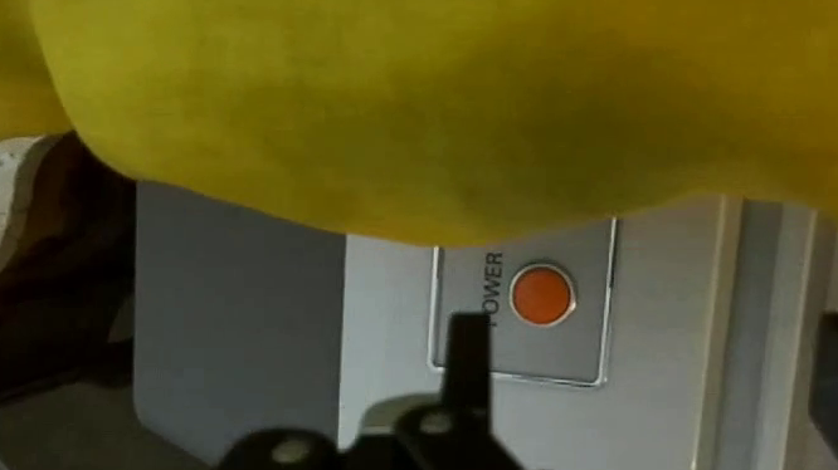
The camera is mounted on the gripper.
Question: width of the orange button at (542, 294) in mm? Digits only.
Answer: 17

